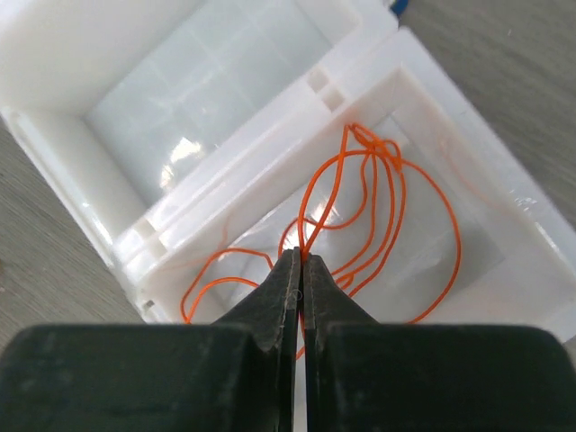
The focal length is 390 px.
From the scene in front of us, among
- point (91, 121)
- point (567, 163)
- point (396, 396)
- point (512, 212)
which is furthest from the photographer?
point (91, 121)

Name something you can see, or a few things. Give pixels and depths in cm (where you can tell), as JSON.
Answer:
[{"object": "orange cable", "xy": [374, 200]}, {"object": "white tray", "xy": [546, 271], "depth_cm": 13.3}]

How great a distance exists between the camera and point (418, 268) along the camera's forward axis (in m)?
0.21

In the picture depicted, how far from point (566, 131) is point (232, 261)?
19.5cm

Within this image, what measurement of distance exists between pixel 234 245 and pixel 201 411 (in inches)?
7.88

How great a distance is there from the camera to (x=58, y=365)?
0.108 ft

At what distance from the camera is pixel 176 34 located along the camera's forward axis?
0.23 metres

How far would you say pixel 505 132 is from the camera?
20.1 centimetres

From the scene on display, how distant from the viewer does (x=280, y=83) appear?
0.731 ft

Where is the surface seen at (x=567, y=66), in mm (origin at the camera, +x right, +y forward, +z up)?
(145, 193, 78)

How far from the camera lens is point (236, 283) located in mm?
232

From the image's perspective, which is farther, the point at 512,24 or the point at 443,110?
the point at 512,24

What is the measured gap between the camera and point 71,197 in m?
0.21

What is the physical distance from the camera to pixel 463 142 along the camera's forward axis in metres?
0.13

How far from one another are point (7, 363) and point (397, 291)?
0.653 ft

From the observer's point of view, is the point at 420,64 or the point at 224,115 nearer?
the point at 420,64

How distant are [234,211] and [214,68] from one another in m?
0.11

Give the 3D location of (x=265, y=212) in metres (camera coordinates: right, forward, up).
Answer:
(-0.013, 0.220, 0.002)
